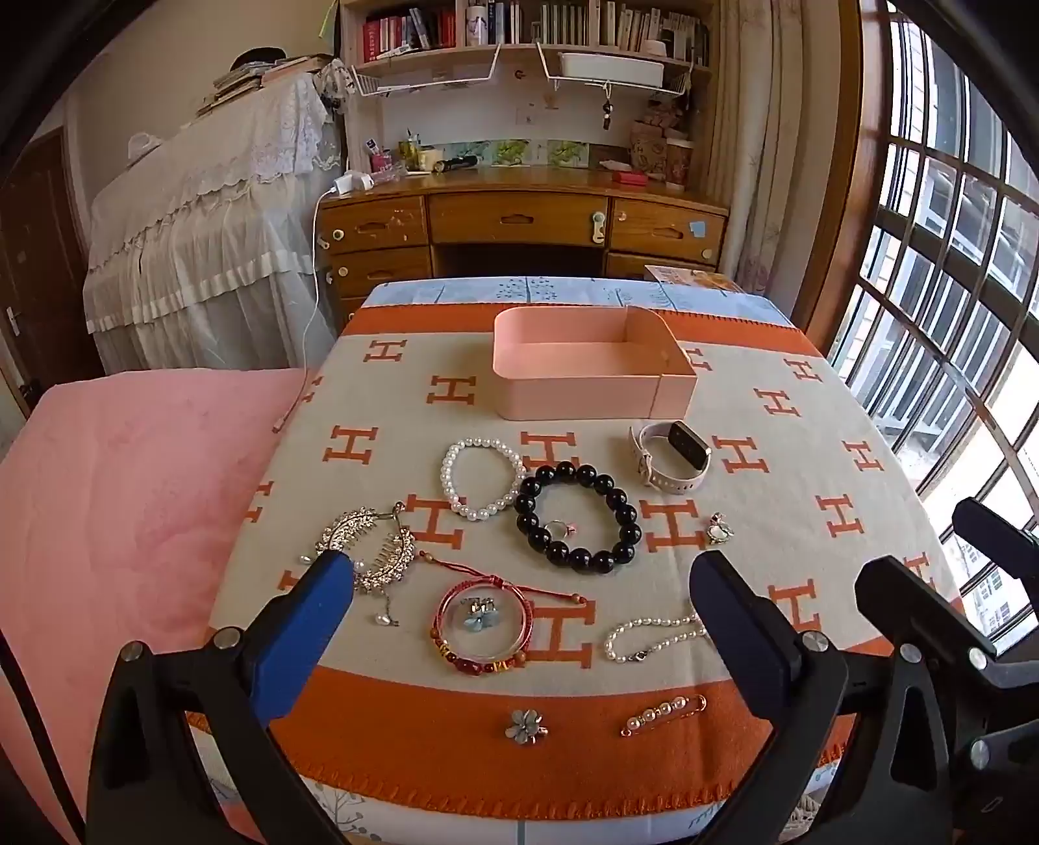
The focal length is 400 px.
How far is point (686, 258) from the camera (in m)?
0.98
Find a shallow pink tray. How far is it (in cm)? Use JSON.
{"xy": [564, 362], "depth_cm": 41.1}
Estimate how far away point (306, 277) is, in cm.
108.4
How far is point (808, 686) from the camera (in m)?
0.05
